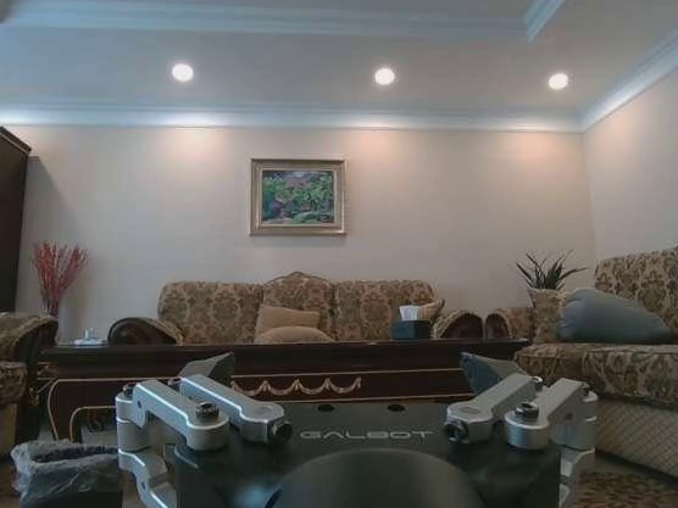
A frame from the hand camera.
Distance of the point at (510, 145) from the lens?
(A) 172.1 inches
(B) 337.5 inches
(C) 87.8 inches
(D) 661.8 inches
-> A
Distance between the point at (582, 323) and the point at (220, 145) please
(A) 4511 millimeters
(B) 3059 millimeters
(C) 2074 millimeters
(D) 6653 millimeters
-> B
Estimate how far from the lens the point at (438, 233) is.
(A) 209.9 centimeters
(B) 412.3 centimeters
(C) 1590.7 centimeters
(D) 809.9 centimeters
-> B
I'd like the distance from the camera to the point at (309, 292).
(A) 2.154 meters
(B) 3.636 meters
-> B
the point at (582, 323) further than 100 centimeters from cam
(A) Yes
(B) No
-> A
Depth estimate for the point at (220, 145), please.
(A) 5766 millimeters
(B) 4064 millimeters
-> B
